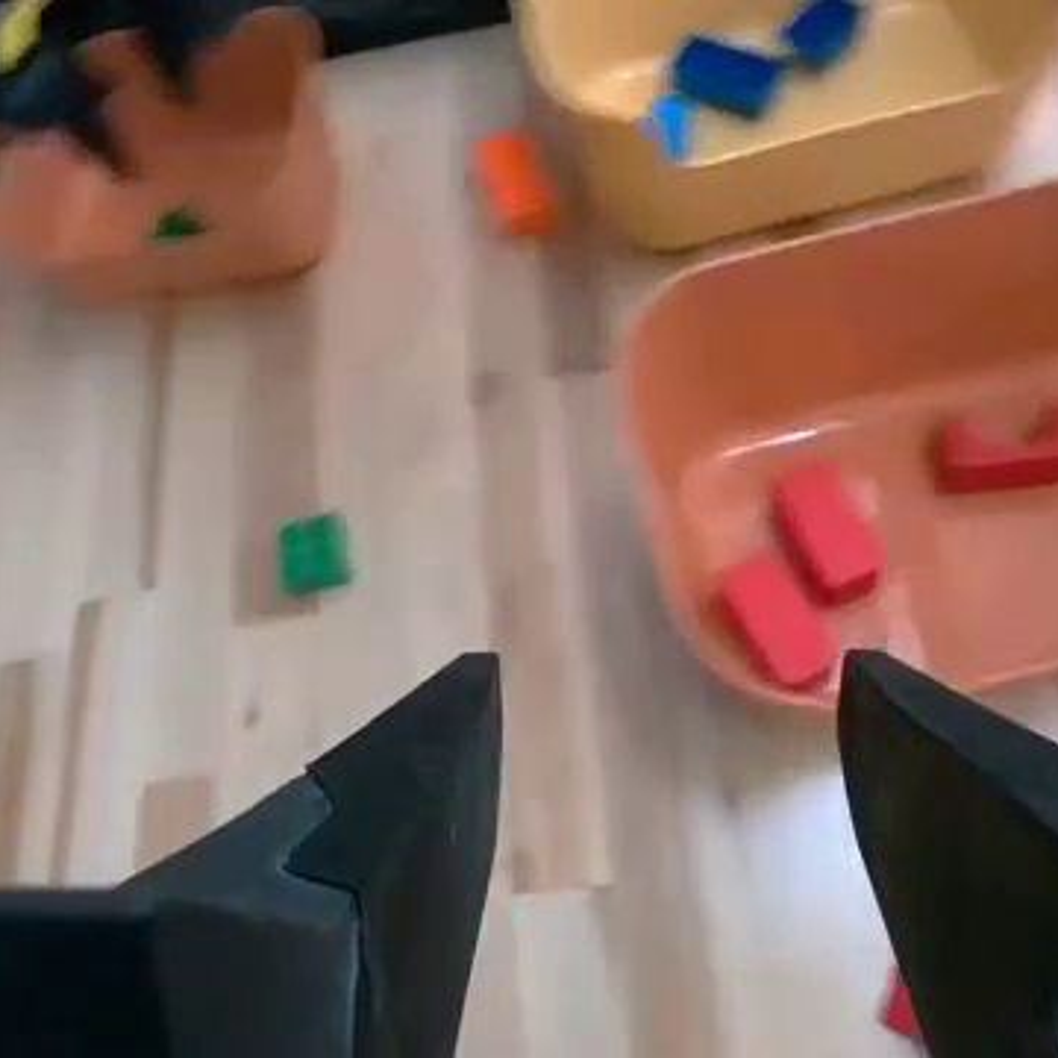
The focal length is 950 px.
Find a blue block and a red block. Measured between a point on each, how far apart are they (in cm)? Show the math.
Blue block: pixel (724, 74), depth ≈ 55.3 cm
Red block: pixel (771, 612), depth ≈ 41.6 cm
Offset across the image ≈ 30.4 cm
Depth offset = 55.3 - 41.6 = 13.7 cm
Straight-line distance = sqrt(offset across the image^2 + depth offset^2) = sqrt(30.4^2 + 13.7^2) = 33.3 cm
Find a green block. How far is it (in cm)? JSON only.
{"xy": [312, 542], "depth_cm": 47.6}
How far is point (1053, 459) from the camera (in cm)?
43.0
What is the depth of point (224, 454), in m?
0.529
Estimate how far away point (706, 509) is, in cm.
46.9
